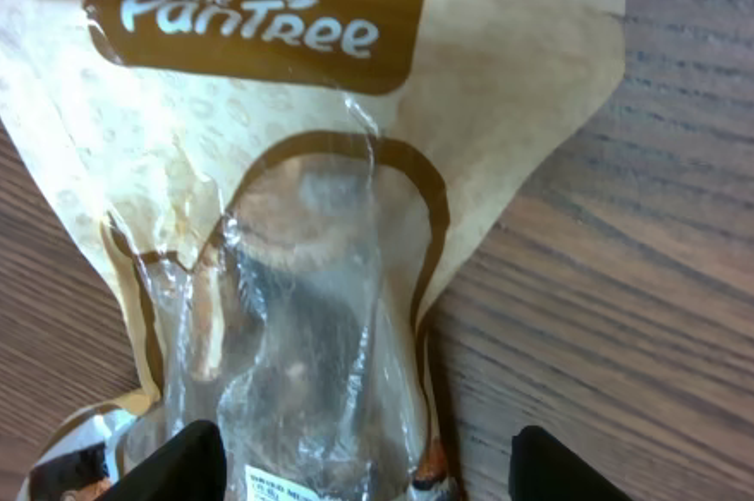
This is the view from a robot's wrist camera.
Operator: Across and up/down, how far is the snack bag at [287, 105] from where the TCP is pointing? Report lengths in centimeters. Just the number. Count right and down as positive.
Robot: (-1.8, -5.0)
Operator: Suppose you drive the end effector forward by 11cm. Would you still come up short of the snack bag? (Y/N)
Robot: N
